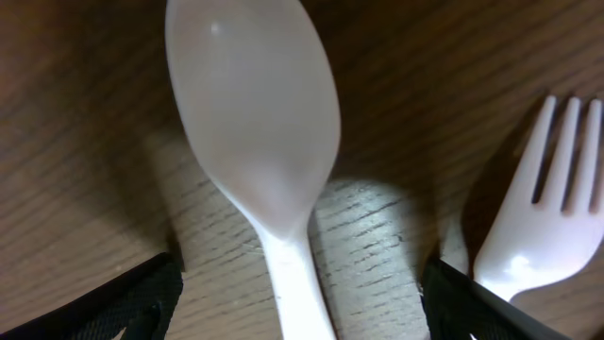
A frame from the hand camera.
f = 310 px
Input: What depth does the camera see the spot at pixel (437, 314) at?
Output: 84mm
Input: Which is the more faraway one, the spot at pixel (291, 107) or the spot at pixel (321, 263)?
Output: the spot at pixel (321, 263)
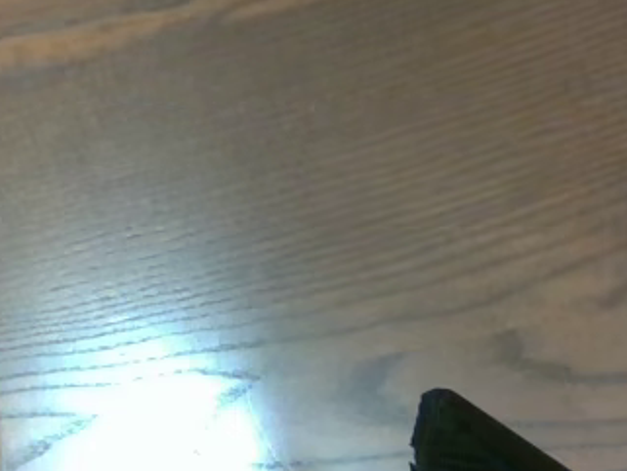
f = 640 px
Input: What depth does the camera see the spot at pixel (520, 169) at?
Output: 328mm
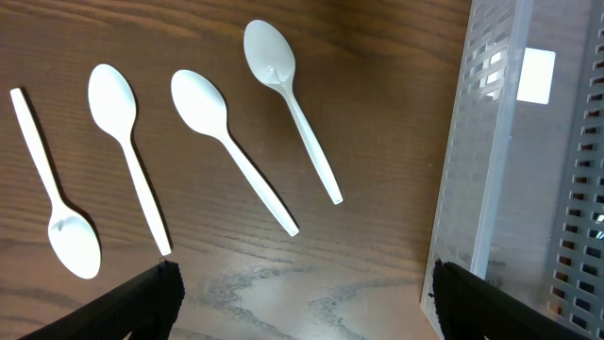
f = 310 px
Input: What depth does the camera see the spot at pixel (27, 212) at?
Output: 257mm
